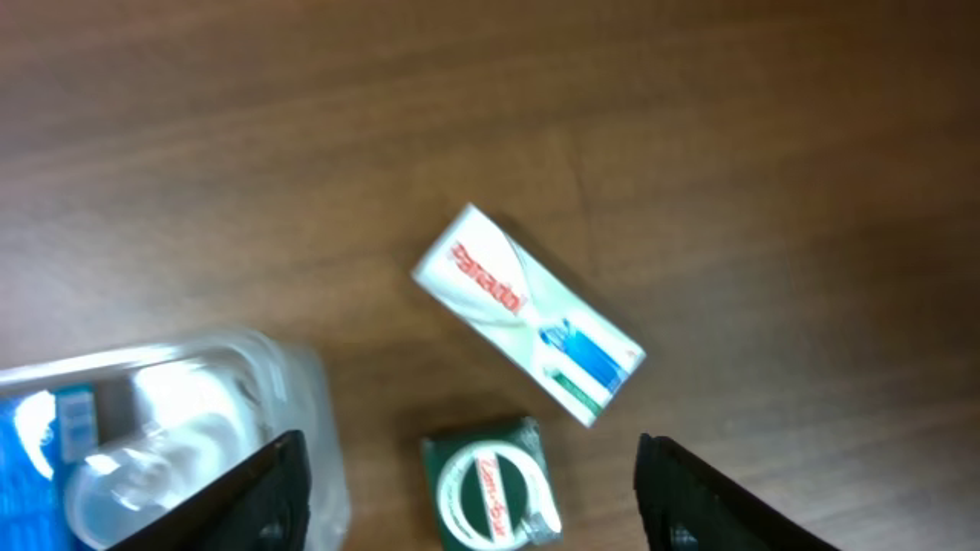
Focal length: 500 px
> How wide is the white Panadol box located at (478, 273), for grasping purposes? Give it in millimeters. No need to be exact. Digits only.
46
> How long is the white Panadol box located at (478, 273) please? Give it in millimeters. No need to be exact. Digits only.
121
